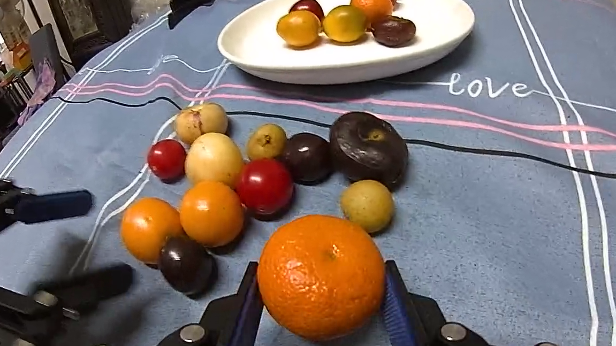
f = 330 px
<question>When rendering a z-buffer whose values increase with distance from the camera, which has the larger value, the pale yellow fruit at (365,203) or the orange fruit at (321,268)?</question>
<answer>the pale yellow fruit</answer>
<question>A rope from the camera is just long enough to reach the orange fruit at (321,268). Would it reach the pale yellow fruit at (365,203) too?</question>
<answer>no</answer>
